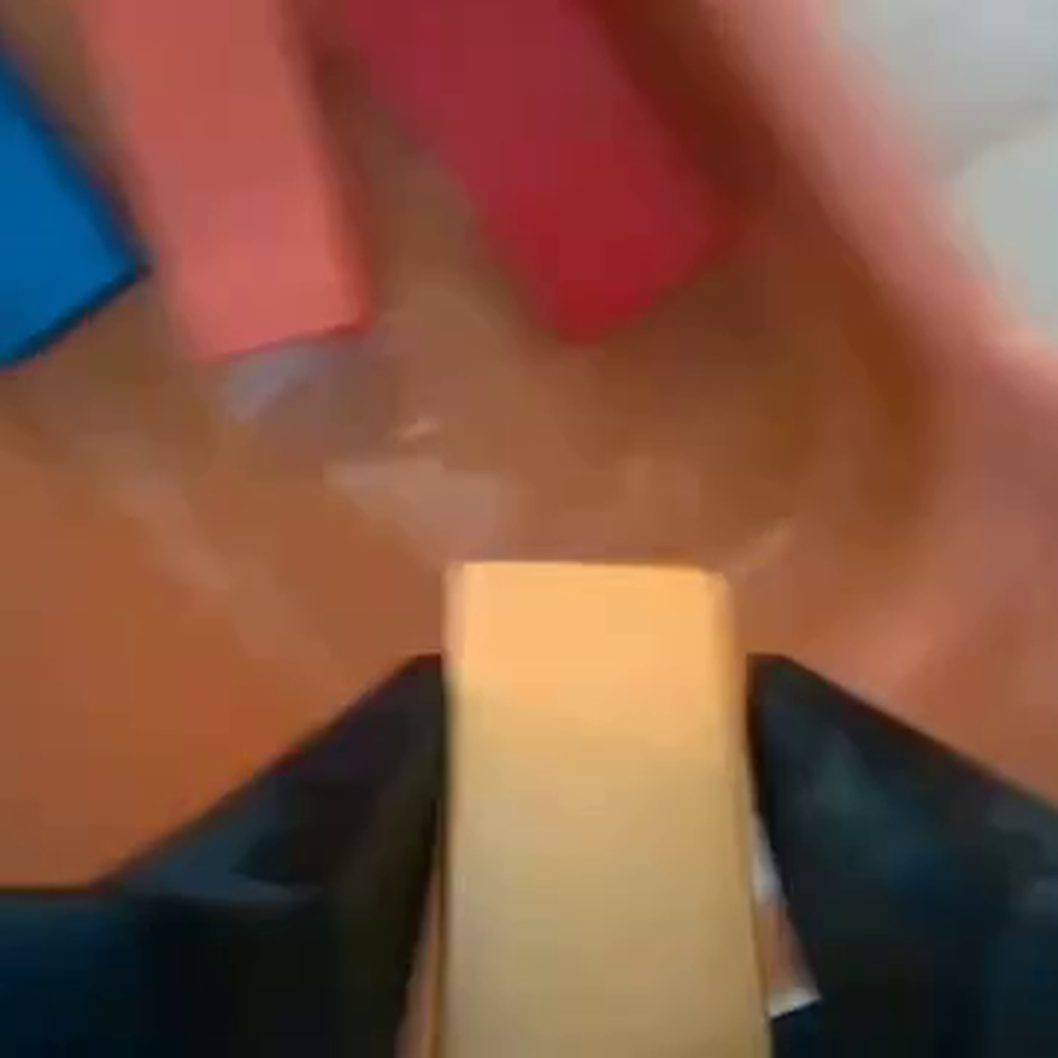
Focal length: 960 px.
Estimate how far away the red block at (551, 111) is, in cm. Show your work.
Physical span ≈ 3.1 cm
Edges: (457, 177), (619, 66)
Span in the image = √((619 - 457)² + (177 - 66)²) = 196 px
Distance = focal length × physical span / span in the image = 960 × 3.1 / 196 = 15.2 cm
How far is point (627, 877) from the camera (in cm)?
8.5
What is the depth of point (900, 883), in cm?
7.2
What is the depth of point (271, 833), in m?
0.07
